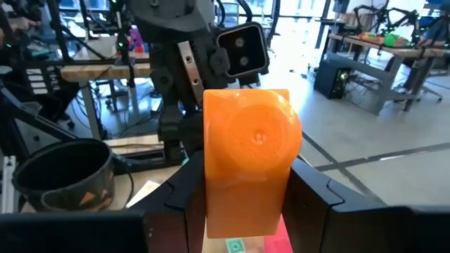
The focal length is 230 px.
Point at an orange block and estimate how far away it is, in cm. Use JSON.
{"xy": [252, 136], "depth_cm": 6.5}
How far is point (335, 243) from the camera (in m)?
0.057
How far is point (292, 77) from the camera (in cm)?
439.9
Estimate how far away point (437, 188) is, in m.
1.891
